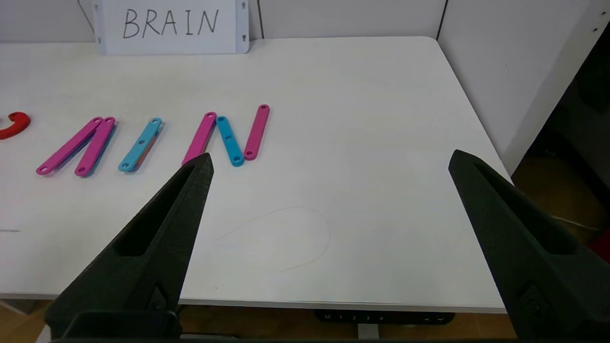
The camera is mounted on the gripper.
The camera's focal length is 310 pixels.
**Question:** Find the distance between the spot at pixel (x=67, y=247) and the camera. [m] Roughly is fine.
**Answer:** 0.36 meters

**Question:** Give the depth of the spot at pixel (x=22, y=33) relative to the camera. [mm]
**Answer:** 735 millimeters

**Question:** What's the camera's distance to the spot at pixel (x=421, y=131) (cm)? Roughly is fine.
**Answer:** 47 centimeters

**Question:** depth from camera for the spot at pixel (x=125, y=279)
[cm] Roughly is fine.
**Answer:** 7 centimeters

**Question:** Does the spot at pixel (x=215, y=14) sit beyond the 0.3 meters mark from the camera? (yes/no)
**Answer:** yes

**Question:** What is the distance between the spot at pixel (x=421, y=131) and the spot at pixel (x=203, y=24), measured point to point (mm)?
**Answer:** 511 millimeters

